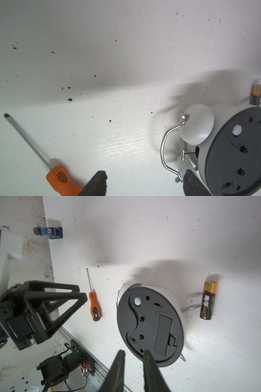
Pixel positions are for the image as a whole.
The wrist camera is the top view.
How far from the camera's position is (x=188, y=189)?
3.25 inches

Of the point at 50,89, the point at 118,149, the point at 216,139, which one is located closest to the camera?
the point at 216,139

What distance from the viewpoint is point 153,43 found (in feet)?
0.514

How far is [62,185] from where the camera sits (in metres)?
0.157

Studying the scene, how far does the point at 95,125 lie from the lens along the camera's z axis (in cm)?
16.6

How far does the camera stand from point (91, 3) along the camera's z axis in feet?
0.471

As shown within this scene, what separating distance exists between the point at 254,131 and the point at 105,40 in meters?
0.193

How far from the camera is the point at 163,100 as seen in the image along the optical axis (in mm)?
170

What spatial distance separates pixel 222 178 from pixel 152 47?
0.544 ft

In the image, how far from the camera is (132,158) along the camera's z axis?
180 millimetres

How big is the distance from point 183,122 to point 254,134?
0.259ft

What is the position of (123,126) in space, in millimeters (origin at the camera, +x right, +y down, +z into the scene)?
(-8, 35, 170)

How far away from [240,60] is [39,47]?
253 mm

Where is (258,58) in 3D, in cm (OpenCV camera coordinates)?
(19.5, -5.6, 17.7)

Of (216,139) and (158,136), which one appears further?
(158,136)

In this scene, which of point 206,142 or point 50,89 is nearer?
point 206,142

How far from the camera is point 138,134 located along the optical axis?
0.572 feet
